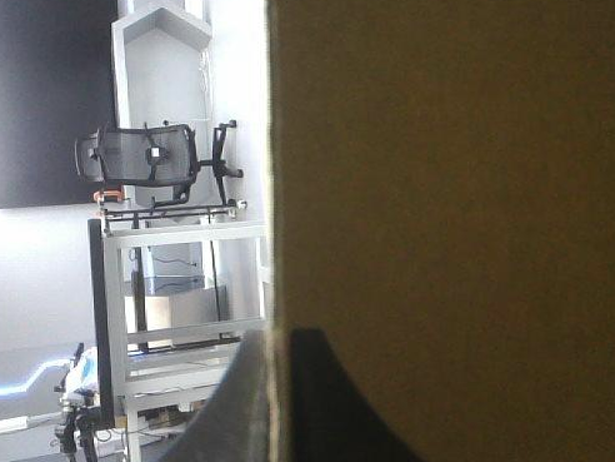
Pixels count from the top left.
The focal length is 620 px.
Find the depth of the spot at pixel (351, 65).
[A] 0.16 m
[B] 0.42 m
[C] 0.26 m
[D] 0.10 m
A
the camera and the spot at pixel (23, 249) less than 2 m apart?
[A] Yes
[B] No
B
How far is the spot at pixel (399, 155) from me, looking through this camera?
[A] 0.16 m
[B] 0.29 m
A
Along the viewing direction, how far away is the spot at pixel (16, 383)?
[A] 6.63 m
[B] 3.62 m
B
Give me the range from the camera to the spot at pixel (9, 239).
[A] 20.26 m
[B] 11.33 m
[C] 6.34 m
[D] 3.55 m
D
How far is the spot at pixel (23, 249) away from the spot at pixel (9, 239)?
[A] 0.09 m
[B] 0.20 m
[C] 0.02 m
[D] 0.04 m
A
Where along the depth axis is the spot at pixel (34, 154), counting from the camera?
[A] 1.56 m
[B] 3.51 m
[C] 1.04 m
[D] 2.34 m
B
